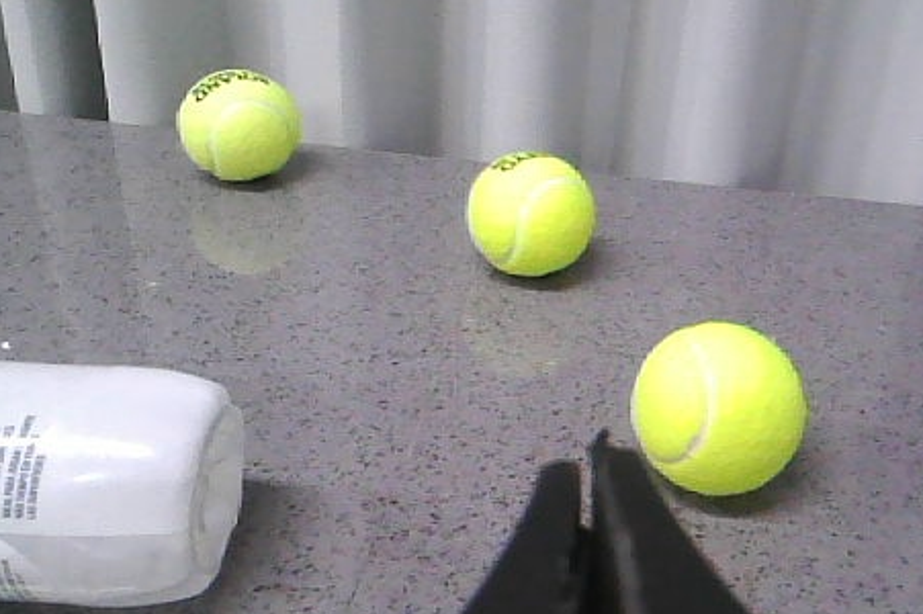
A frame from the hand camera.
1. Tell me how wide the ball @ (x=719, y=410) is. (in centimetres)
Around 6.6 centimetres across.
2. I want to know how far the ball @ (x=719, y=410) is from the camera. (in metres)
Maybe 0.368 metres.
